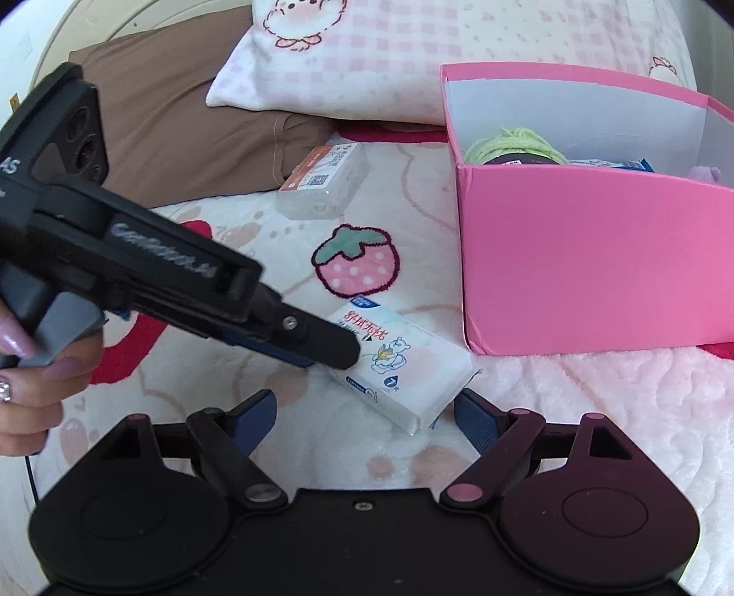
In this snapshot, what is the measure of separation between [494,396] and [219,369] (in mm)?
165

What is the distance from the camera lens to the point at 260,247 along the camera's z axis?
0.285 meters

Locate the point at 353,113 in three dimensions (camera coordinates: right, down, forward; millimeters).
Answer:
(-10, -222, 325)

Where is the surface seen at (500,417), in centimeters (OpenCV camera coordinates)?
(4.3, 3.1, 9.8)

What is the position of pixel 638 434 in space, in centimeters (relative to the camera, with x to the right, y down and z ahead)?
(13.3, 5.6, 11.7)

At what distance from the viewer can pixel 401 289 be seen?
0.216m

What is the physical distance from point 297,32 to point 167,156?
0.756ft

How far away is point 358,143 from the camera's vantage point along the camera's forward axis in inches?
11.87

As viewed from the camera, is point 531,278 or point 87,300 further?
point 531,278

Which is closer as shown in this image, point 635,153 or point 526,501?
point 526,501

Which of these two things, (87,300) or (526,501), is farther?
(87,300)

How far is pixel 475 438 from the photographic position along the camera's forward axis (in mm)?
116

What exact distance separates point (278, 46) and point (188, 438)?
373mm

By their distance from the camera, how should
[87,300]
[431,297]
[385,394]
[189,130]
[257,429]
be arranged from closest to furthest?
[87,300], [257,429], [385,394], [431,297], [189,130]

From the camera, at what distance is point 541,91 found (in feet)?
0.683

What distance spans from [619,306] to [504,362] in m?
0.067

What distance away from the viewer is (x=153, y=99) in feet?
1.151

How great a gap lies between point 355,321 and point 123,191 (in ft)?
1.578

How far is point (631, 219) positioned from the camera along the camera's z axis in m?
0.091

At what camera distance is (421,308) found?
20.2 cm

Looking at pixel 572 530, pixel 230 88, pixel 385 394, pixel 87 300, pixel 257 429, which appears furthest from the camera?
pixel 230 88

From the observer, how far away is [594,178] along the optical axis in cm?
8.4

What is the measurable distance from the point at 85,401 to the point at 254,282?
0.826 feet
